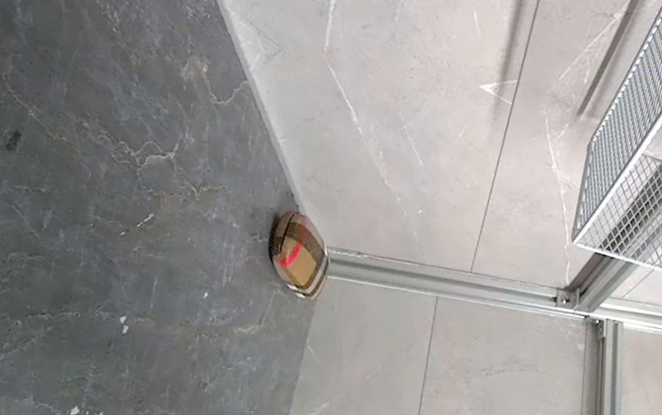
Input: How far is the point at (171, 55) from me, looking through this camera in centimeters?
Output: 39.3 centimetres
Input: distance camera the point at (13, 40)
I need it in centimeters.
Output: 27.7 centimetres
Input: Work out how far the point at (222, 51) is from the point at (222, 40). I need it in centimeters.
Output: 0.7 centimetres
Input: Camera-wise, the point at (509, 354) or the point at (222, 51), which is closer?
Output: the point at (222, 51)
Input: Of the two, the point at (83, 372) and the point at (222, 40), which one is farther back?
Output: the point at (222, 40)
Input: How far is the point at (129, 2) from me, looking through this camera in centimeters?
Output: 34.6 centimetres
